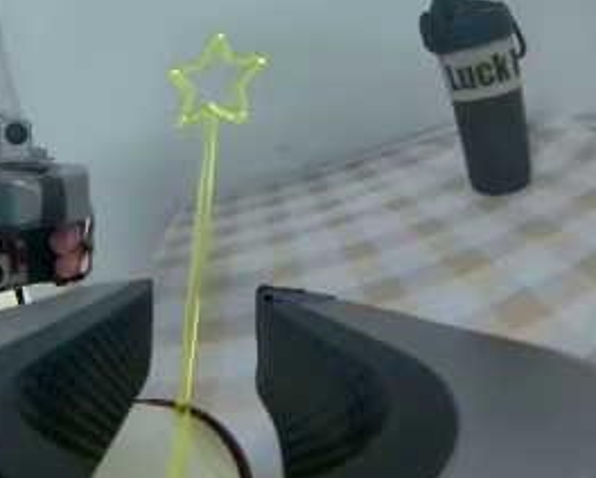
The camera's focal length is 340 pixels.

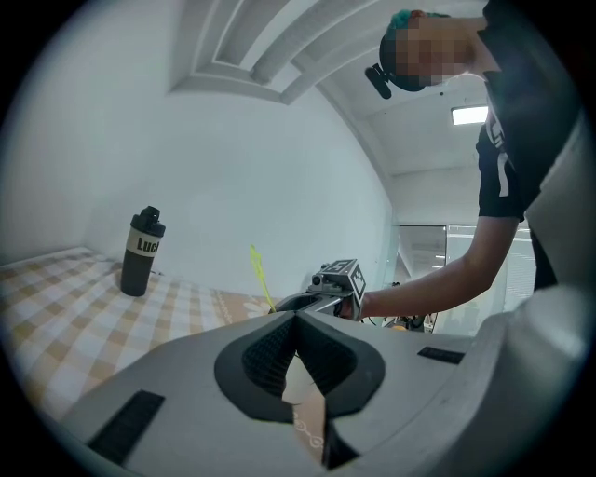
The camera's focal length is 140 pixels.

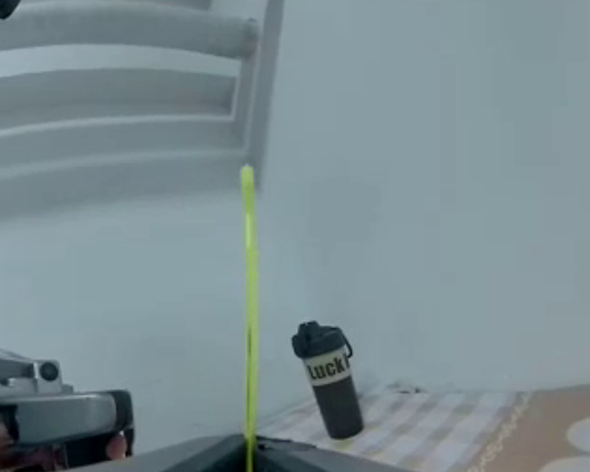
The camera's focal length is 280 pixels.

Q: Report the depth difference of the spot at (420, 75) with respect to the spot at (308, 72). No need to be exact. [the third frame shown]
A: -23 centimetres
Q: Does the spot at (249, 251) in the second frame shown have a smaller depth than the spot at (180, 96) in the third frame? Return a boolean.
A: True
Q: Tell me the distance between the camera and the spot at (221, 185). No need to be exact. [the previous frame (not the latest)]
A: 52 centimetres
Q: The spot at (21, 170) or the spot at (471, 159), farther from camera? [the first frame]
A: The spot at (471, 159)
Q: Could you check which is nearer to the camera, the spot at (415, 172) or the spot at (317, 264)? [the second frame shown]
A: The spot at (317, 264)
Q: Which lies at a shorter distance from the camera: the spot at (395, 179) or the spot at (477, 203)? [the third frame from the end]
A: The spot at (477, 203)
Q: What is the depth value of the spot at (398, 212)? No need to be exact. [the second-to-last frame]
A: 246 centimetres
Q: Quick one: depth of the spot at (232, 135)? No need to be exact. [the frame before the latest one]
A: 52 centimetres
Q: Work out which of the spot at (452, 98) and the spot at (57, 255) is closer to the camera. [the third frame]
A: The spot at (452, 98)
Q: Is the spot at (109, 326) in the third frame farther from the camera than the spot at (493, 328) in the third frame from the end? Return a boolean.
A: True
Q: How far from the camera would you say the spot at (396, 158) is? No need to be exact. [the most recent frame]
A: 56 centimetres
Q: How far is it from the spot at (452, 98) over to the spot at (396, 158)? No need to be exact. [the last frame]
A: 15 centimetres
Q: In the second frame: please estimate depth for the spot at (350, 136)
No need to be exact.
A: 122 centimetres
